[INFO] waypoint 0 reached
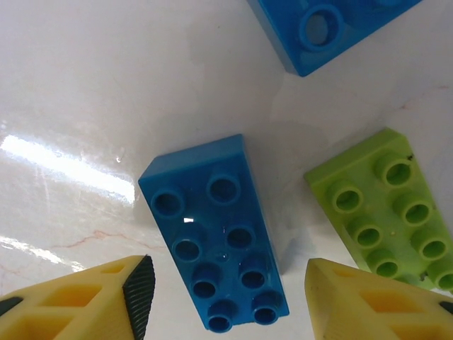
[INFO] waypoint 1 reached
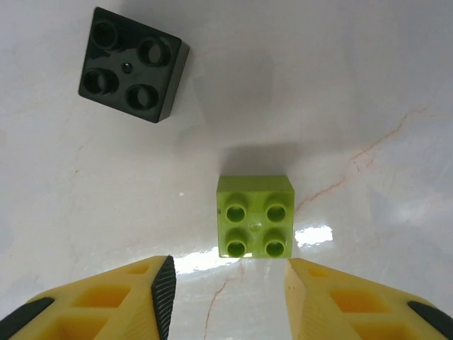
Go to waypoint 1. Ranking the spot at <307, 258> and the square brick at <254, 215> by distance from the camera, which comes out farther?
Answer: spot at <307, 258>
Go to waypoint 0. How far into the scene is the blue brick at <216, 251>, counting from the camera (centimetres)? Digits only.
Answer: 8.6
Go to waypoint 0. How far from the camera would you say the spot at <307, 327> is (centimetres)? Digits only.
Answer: 12.6
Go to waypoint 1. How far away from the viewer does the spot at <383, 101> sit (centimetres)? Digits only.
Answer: 11.6
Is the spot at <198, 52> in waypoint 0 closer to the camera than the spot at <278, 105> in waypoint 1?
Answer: Yep.
